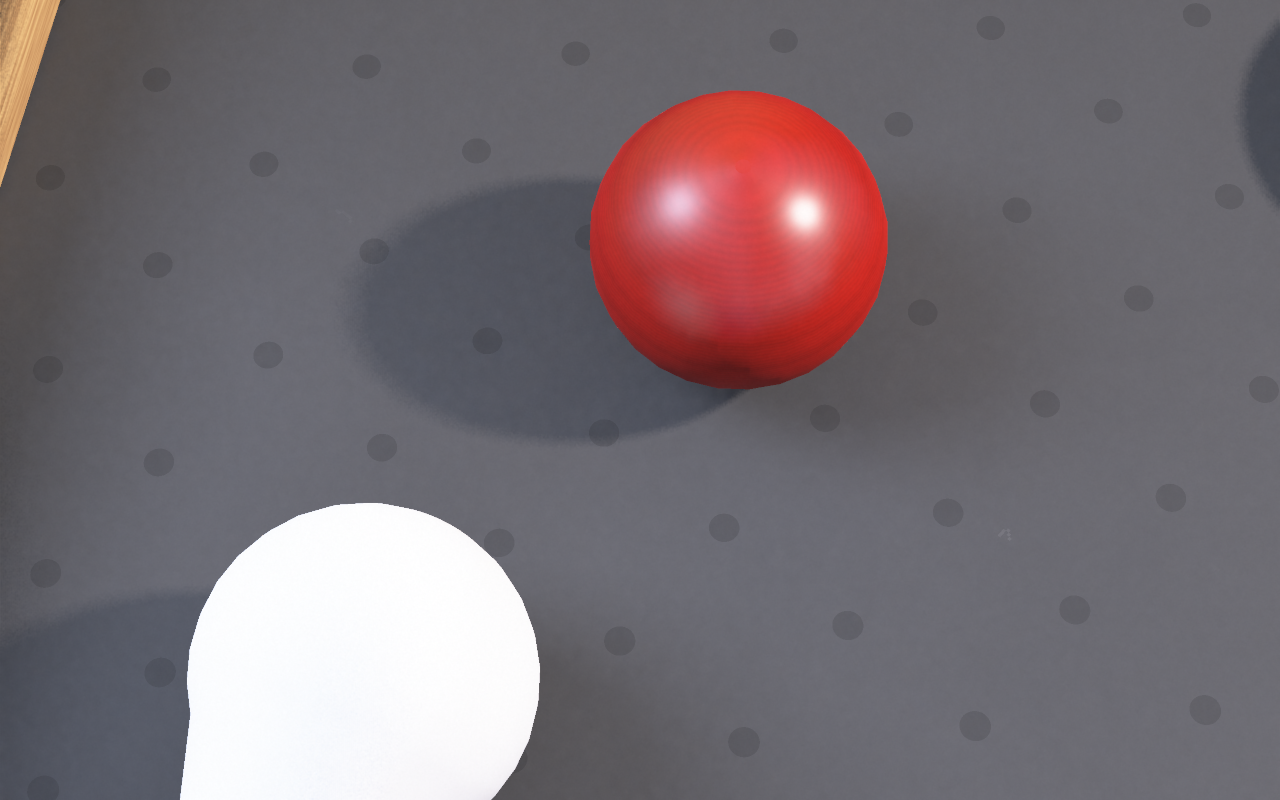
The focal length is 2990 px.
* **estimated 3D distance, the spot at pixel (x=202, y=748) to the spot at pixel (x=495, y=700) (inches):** 1.5
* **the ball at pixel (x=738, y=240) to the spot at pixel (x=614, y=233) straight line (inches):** 0.8
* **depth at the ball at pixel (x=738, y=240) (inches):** 16.1
